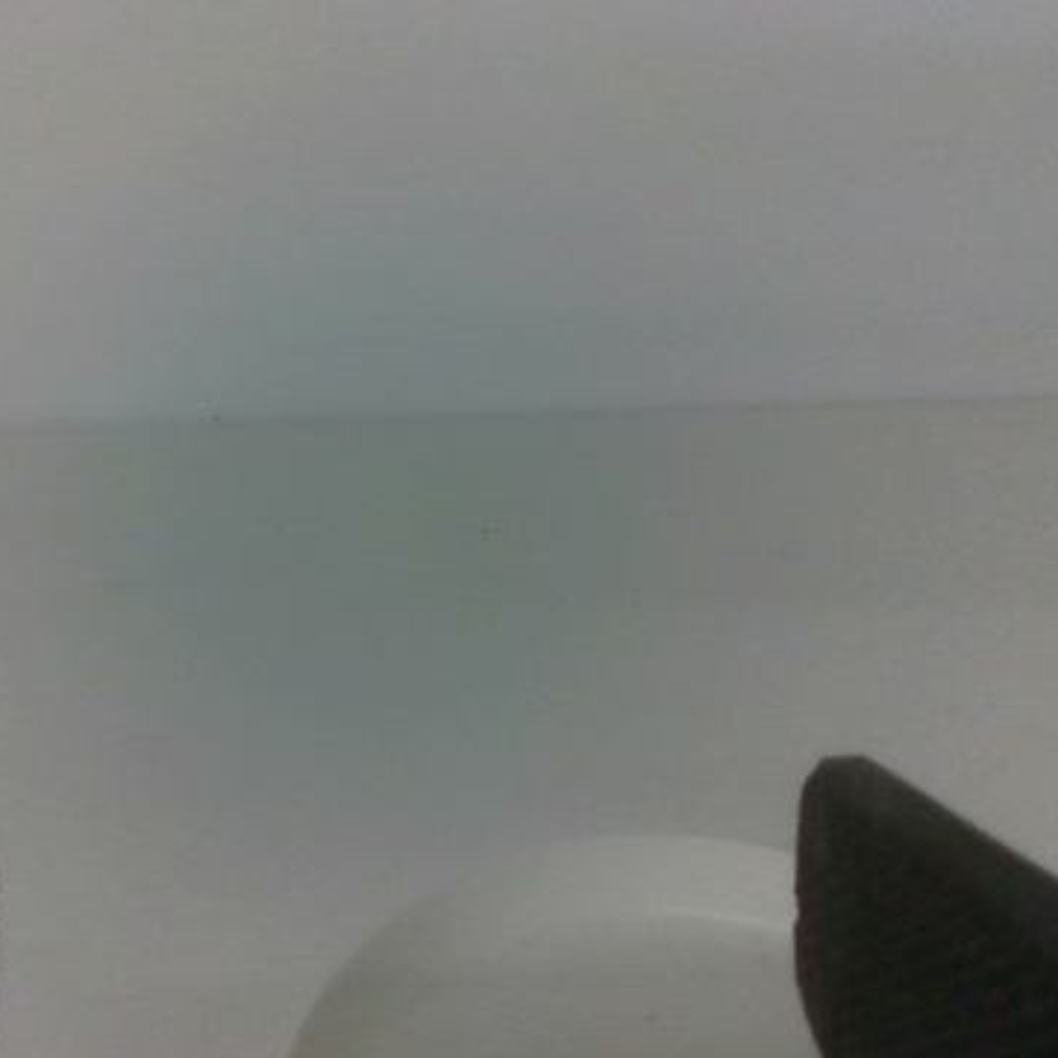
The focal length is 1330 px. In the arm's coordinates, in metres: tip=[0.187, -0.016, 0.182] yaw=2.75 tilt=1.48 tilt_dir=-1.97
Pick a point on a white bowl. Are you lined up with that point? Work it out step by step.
White bowl: pixel (601, 941)
Where the gripper would land if it went straight down: below the image
Offset right in the image ≈ 0.067 m
Offset up in the image ≈ 0.177 m
Image right, in the arm's axes = (cos(yaw), sin(yaw)) = (cos(2.75), sin(2.75)) = (-0.924, 0.382)
Image up, in the arm's axes = (-sin(yaw), cos(yaw)) = (-0.382, -0.924)
Move = offset right × image right + offset up × image up = 0.067 × (-0.924, 0.382) + 0.177 × (-0.382, -0.924) = (-0.130, -0.138) m
Goal = tip + move = (0.187, -0.016) + (-0.130, -0.138) = (0.057, -0.154) m
Distance to move = √((-0.130)² + (-0.138)²) = 0.190 m
Lined up (within 0.02 m)? 0.190 ≥ 0.02, so no
